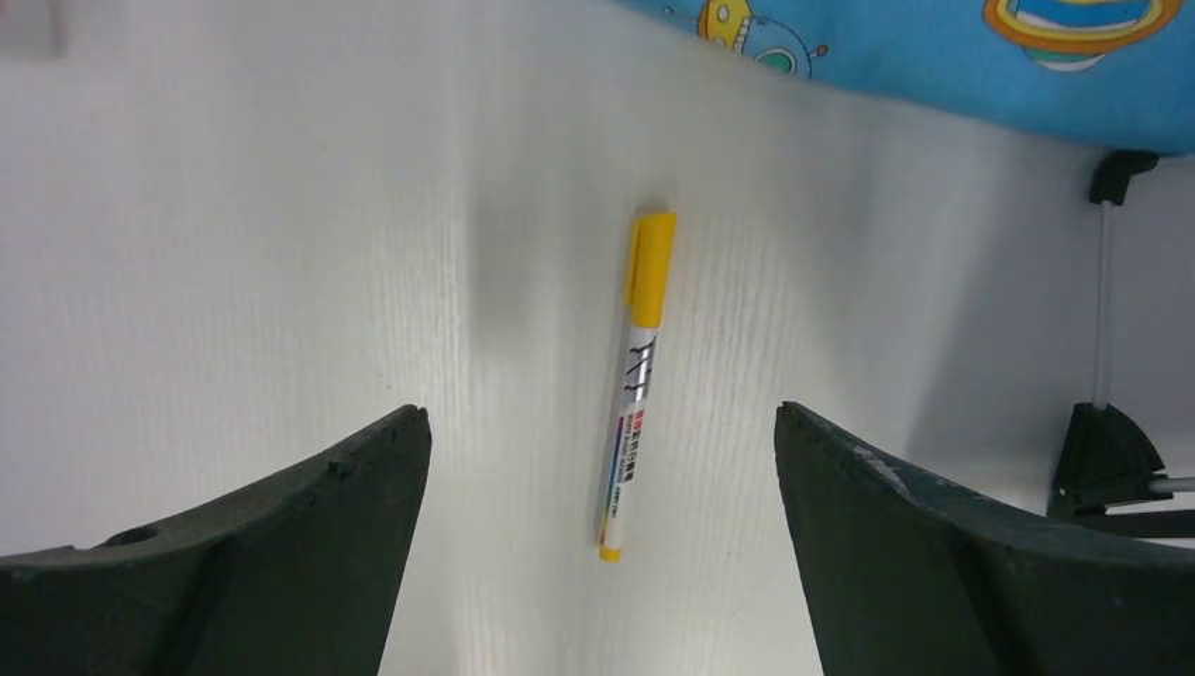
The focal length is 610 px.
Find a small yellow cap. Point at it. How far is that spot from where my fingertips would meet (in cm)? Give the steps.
Where the fingertips would meet: at (599, 416), depth ~ 14.9 cm
Small yellow cap: at (653, 233), depth ~ 21.5 cm
Forward = object depth - fingertip depth = 21.5 - 14.9 = 6.6 cm
Right of the fingertips ~ 1.8 cm
Down from the fingertips ~ -5.6 cm
Total distance = sqrt(forward**2 + right**2 + down**2) = sqrt(6.6**2 + 1.8**2 + (-5.6)**2) = 8.8 cm
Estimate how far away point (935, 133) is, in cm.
22.2
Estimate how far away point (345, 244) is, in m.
0.216
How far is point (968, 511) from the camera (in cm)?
8.1
